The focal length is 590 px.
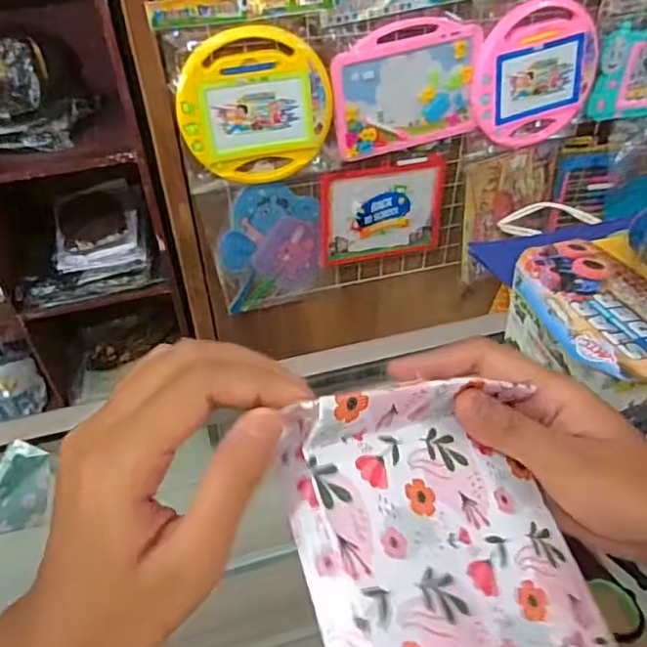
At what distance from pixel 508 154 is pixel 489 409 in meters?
1.186

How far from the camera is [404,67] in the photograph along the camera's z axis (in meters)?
1.121

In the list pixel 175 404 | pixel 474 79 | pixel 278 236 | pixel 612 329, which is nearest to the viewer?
pixel 175 404

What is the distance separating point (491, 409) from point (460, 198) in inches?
46.54

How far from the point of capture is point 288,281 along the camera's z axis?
1.385m

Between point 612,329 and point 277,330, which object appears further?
point 277,330

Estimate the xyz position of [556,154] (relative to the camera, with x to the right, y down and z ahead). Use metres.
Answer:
(0.530, -0.383, 1.344)

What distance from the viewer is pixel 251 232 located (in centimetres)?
128.1

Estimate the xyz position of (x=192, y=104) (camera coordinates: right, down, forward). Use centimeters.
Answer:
(-23.6, -39.4, 106.2)

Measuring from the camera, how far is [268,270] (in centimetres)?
135.1

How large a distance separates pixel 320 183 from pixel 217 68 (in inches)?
12.10

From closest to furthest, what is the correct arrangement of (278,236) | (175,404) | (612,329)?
(175,404)
(612,329)
(278,236)

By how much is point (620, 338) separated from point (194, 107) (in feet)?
2.979

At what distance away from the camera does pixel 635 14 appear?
1.164 metres

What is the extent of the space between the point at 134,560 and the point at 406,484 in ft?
0.306

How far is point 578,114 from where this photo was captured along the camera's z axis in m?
1.280

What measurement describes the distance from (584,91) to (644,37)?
0.457 ft

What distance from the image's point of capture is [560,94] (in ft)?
4.021

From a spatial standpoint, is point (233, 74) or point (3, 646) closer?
point (3, 646)

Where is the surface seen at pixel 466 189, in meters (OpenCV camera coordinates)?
(0.321, -0.301, 1.324)

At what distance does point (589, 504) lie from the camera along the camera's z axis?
230 millimetres

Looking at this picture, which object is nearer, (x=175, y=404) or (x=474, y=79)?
(x=175, y=404)

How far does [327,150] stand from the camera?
1181 mm
